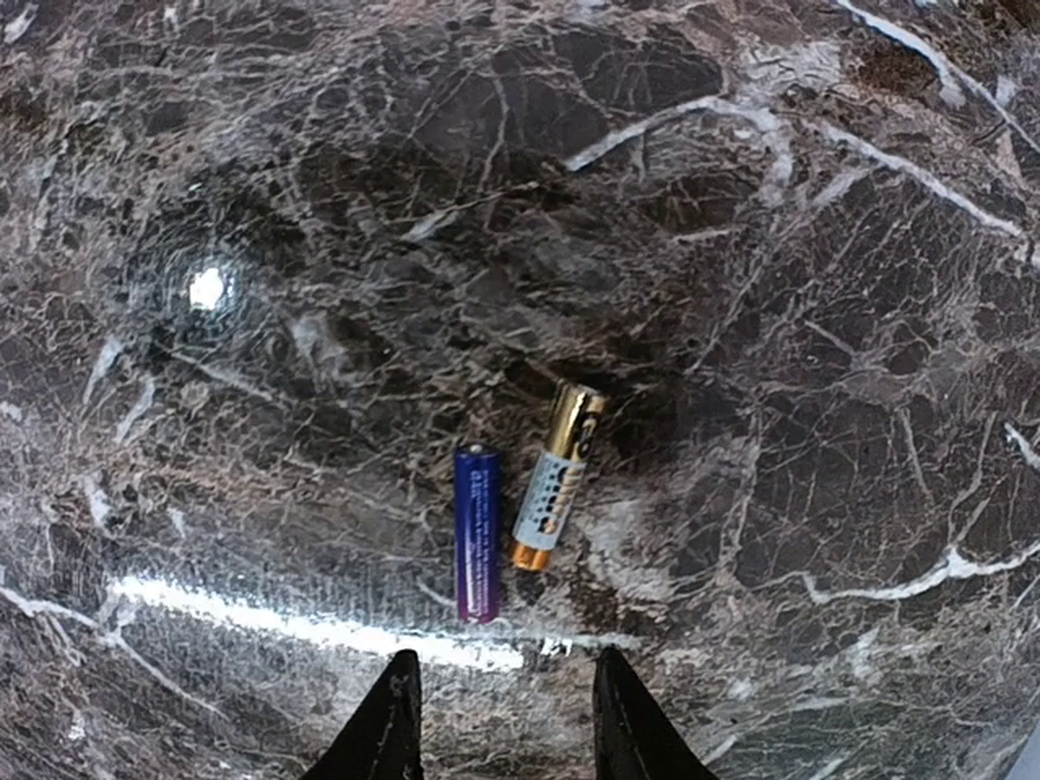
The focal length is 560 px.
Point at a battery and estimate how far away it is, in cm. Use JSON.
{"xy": [579, 405], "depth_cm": 11.6}
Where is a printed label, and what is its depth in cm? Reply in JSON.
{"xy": [558, 475], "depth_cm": 11.8}
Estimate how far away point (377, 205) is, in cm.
12.0
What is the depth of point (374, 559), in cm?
13.3
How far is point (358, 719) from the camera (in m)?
0.07
